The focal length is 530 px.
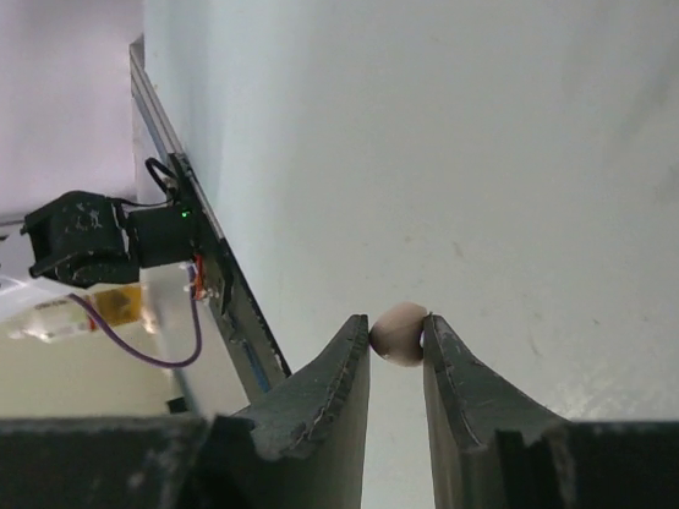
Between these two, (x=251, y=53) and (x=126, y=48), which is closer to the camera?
(x=251, y=53)

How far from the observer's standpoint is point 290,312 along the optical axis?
0.424 m

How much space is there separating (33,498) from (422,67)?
0.741ft

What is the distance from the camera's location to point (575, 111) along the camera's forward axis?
0.167 m

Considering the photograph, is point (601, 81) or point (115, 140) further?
point (115, 140)

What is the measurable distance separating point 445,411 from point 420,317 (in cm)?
7.0

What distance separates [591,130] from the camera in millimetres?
162

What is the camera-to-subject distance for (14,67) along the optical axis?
0.713m

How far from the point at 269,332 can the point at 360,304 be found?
0.179 m

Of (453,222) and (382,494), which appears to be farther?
(382,494)

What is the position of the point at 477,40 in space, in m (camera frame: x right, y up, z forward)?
(0.053, 0.082, 0.199)

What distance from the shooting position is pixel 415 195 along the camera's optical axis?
25.2cm

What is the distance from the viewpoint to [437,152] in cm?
23.2

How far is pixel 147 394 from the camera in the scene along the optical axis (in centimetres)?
113.9

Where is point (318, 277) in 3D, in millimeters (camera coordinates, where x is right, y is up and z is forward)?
(-13, -16, 365)

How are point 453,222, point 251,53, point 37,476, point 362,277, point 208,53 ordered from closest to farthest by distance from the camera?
1. point 37,476
2. point 453,222
3. point 362,277
4. point 251,53
5. point 208,53

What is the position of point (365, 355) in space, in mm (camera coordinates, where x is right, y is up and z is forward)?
(6, -22, 114)

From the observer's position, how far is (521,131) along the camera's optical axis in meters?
0.188

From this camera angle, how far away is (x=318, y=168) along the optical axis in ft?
1.096

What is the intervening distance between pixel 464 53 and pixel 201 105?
369 mm

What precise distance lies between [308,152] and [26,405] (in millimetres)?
1016

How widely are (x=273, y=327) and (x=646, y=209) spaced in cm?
35.7

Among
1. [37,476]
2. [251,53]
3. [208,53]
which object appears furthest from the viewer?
[208,53]
